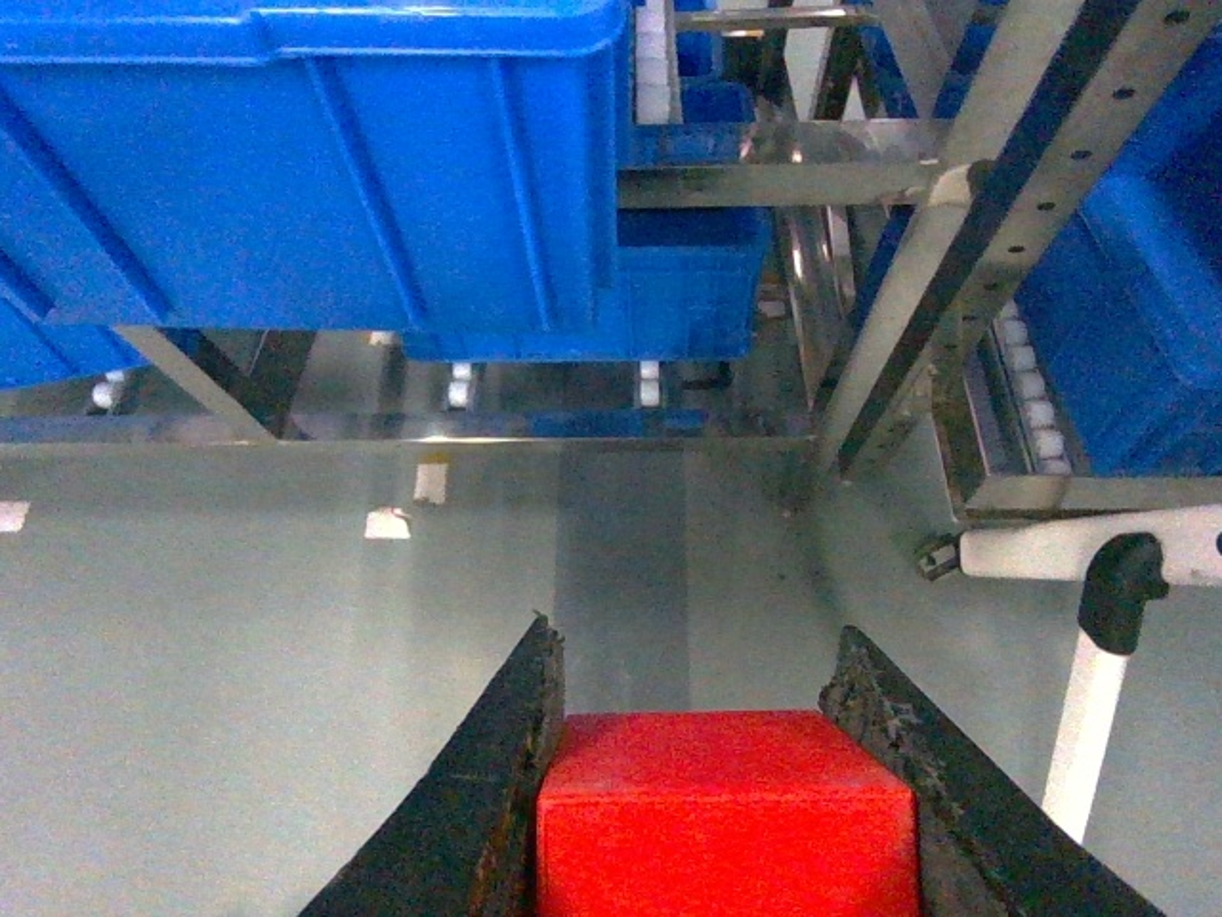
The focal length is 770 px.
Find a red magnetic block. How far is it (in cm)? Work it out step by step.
Position in the image: (673, 812)
Edges: (539, 814), (915, 814)
Apparent span = 915 - 539 = 376 px
Real span ≈ 3.6 cm
Distance = focal length · real span / apparent span = 770 · 3.6 / 376 = 7.4 cm
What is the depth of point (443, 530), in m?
1.085
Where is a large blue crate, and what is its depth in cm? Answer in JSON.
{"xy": [222, 163], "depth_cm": 30.7}
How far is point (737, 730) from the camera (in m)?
0.091
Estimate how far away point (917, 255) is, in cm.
57.5
